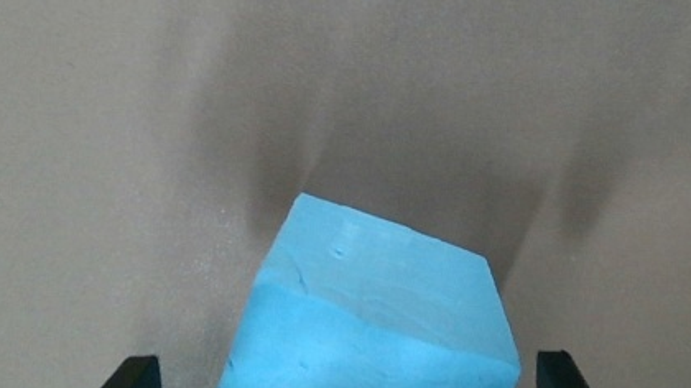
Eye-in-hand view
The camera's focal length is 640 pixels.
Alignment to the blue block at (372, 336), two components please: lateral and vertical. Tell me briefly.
I'd say 0.7 centimetres right and 2.3 centimetres up.
